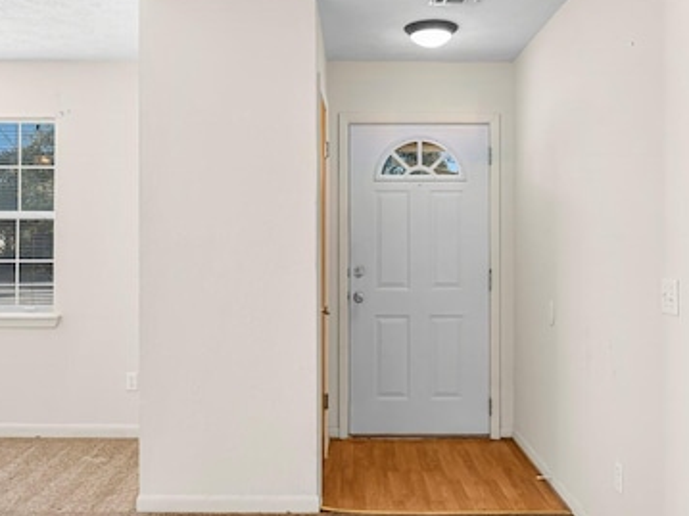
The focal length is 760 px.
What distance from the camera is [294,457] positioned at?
368 cm

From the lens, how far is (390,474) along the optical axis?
4.31 metres

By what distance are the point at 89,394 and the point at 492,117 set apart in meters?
3.31

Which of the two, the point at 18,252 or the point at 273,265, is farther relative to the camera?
the point at 18,252

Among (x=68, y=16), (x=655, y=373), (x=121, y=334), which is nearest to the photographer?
(x=655, y=373)

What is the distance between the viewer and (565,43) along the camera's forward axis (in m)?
3.79

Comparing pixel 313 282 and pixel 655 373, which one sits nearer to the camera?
pixel 655 373

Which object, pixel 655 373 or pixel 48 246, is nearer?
pixel 655 373

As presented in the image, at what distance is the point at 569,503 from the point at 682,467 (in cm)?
141

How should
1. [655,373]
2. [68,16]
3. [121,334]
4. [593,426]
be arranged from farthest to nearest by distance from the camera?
1. [121,334]
2. [68,16]
3. [593,426]
4. [655,373]

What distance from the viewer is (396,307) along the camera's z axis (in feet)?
16.9

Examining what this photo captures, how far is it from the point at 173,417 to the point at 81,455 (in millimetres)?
1386

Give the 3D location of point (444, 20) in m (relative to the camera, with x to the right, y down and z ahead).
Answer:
(0.55, -1.30, 4.10)

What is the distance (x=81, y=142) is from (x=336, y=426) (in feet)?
8.48

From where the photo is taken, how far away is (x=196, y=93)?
3.66 metres

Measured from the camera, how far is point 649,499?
2716 millimetres

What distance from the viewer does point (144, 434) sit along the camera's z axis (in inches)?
145

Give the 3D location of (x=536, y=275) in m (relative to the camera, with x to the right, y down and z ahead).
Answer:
(1.14, 0.10, 4.49)

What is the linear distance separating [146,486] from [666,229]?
8.68 feet

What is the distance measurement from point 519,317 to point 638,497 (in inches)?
87.5

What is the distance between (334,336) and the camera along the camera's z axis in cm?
508

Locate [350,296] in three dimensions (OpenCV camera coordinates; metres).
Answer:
(0.04, 0.26, 5.12)

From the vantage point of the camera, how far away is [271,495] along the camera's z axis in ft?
12.1
